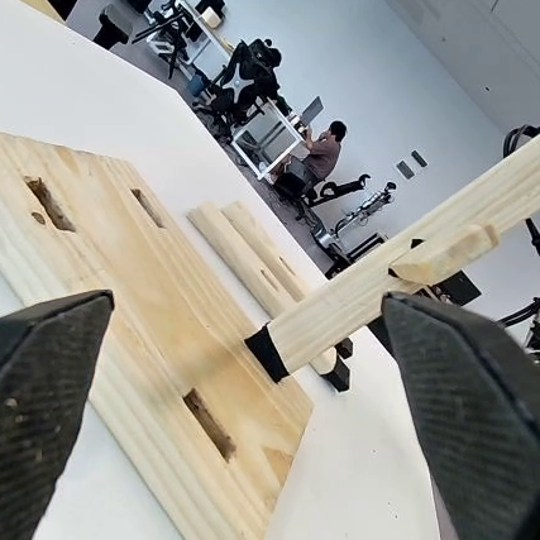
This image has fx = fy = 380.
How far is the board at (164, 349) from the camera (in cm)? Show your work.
Actual span ~ 24.3 cm
Endpoints: (20, 138), (273, 509)
Span in pixels = sqrt((273 - 20)**2 + (509 - 138)**2) = 449 px
Depth = focal length * actual span / span in pixels = 380 * 24.3 / 449 = 20.6 cm
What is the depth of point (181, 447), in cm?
16.8
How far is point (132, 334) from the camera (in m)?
0.19
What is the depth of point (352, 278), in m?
0.26
